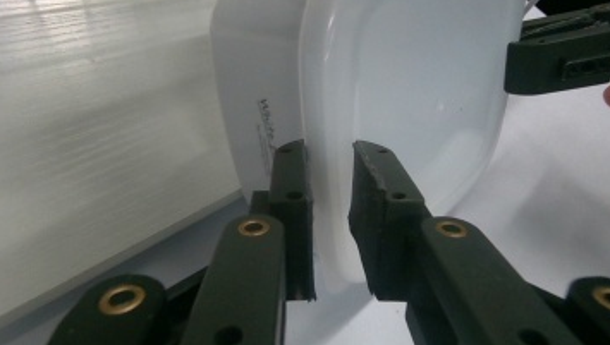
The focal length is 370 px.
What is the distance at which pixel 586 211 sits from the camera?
0.883ft

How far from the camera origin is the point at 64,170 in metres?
0.147

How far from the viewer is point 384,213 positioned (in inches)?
3.19

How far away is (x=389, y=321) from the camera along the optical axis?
173mm

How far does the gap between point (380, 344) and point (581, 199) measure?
8.34 inches

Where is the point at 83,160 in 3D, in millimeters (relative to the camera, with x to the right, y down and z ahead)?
(-91, -5, 152)

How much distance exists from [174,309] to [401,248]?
0.048m

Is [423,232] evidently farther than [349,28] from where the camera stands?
No

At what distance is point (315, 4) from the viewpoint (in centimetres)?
9.6

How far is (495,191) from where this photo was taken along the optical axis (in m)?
0.248

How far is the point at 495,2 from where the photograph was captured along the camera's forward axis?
159 mm

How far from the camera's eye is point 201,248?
16.4cm

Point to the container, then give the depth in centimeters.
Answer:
(406,86), 14.7 centimeters

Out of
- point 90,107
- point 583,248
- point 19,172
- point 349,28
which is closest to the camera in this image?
point 349,28

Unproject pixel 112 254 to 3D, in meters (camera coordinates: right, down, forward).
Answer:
(-0.071, 0.030, 0.136)

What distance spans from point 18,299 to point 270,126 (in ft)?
0.328

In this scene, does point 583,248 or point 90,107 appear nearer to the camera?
point 90,107

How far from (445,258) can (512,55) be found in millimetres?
146
